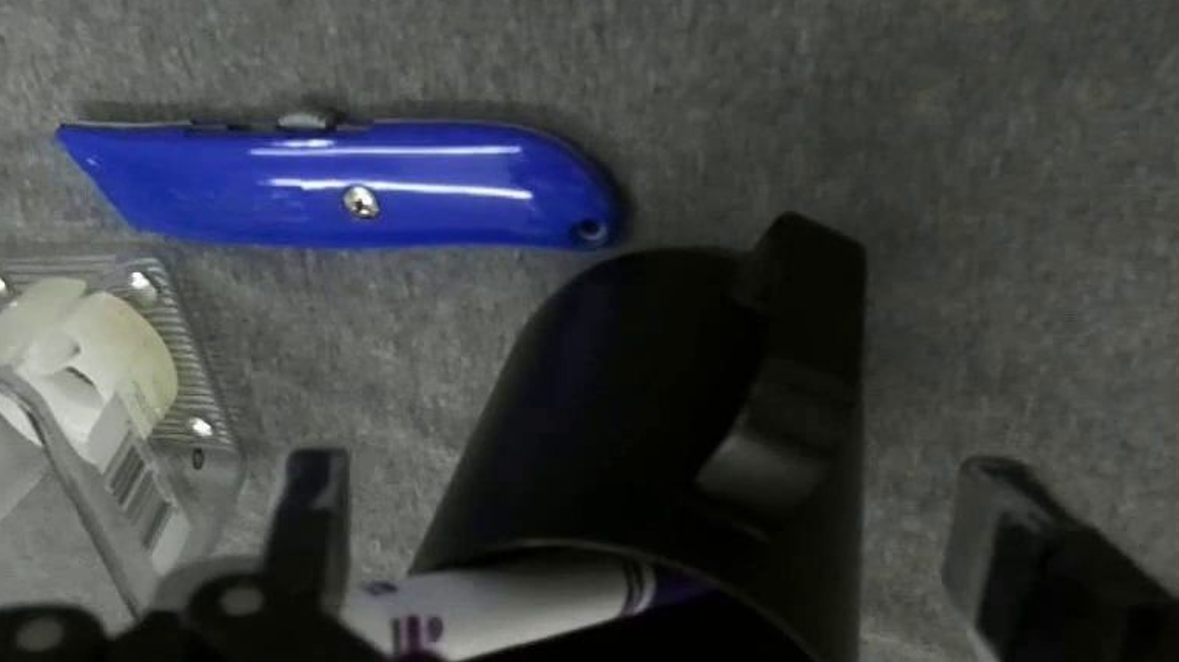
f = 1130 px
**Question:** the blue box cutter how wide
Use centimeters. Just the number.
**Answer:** 3.1

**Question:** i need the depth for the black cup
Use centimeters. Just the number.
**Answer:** 20.6

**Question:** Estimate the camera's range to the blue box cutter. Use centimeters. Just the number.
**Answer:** 26.0

